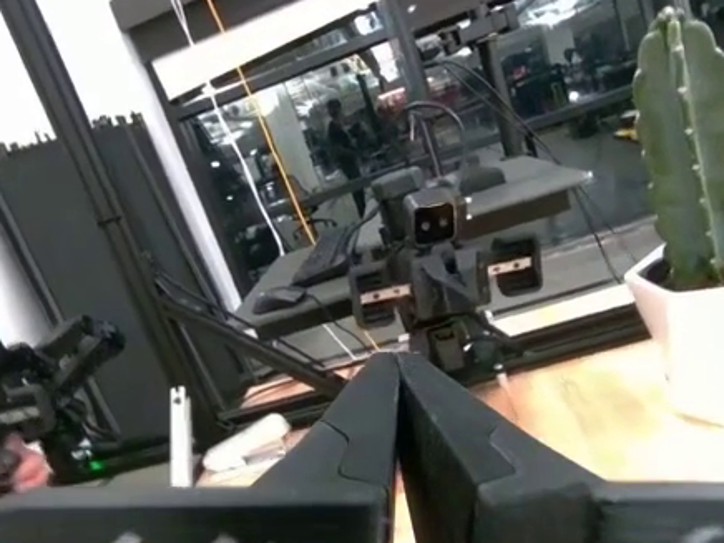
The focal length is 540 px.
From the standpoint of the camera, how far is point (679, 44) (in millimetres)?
401

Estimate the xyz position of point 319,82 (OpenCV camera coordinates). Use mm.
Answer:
(-281, -1246, 3548)

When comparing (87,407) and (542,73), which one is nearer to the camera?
(87,407)

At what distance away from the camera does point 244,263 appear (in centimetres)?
389.5

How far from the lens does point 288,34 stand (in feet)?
11.385

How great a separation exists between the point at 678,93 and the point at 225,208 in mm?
3618

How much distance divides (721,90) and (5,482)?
32.95 inches

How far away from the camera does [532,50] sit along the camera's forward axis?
338.3 centimetres

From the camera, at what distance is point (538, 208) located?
1019 mm

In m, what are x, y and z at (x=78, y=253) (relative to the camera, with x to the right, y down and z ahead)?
(-1.564, -0.101, 2.915)

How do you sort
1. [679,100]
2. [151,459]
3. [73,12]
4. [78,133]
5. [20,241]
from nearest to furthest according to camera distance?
[679,100] < [78,133] < [151,459] < [20,241] < [73,12]

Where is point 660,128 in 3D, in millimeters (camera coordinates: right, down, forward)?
(238, -114, 434)

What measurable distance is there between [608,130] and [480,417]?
12.531 feet

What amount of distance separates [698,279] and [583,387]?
0.189 meters

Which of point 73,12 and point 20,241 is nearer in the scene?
point 20,241

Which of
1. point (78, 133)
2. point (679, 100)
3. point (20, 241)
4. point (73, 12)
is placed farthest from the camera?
point (73, 12)

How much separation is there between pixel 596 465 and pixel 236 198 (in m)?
3.542

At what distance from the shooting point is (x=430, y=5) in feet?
11.013

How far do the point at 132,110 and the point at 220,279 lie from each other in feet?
4.071

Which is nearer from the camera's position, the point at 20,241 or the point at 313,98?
the point at 20,241

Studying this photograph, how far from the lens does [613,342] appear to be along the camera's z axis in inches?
26.58

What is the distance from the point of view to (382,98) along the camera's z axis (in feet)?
11.610

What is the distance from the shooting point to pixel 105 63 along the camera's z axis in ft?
11.103
